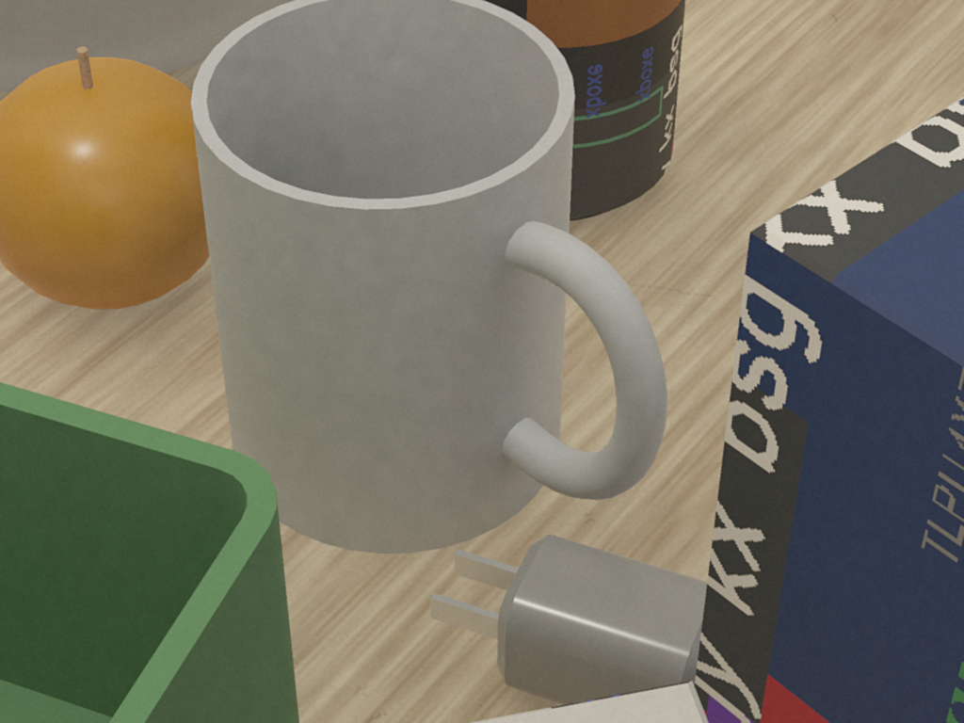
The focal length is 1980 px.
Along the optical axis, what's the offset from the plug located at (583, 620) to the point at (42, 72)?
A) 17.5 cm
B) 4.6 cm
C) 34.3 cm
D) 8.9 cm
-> D
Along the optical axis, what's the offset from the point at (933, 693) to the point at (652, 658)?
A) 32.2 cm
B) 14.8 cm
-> B
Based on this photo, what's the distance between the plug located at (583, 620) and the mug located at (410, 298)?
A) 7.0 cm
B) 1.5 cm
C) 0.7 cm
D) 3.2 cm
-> A
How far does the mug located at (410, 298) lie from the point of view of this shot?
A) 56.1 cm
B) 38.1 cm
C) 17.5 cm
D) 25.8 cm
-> B
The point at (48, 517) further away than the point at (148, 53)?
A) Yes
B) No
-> B
